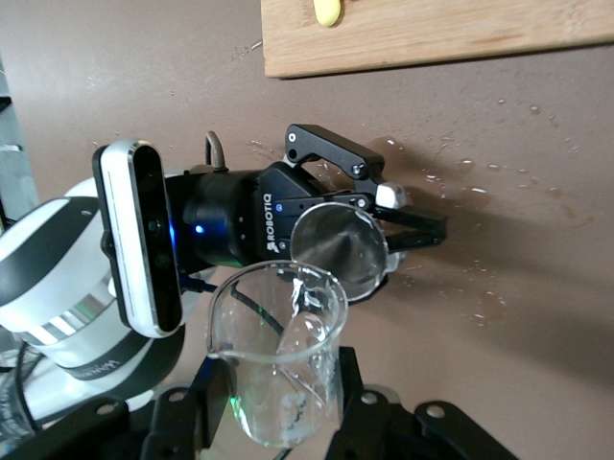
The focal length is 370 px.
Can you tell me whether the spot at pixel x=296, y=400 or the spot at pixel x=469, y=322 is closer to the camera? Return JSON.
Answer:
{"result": "spot at pixel x=296, y=400"}
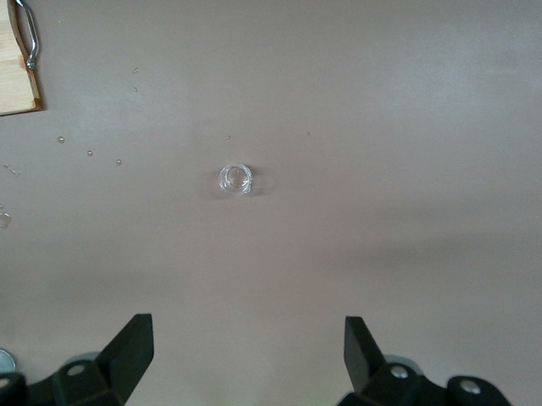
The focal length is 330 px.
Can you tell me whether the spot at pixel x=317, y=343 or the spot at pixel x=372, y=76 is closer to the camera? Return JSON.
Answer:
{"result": "spot at pixel x=372, y=76"}
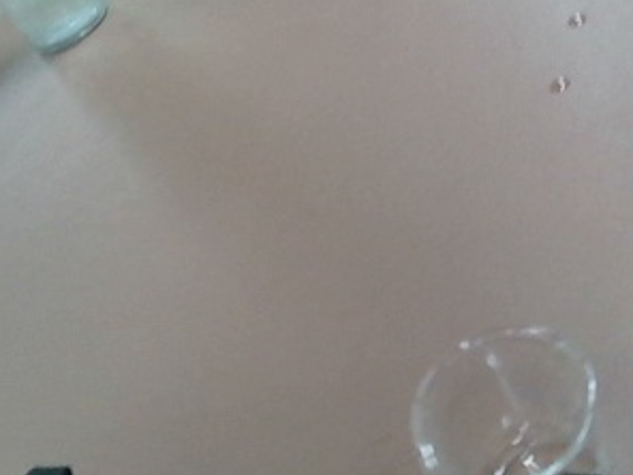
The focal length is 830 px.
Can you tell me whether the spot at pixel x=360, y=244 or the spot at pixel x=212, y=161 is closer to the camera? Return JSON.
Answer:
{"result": "spot at pixel x=360, y=244"}
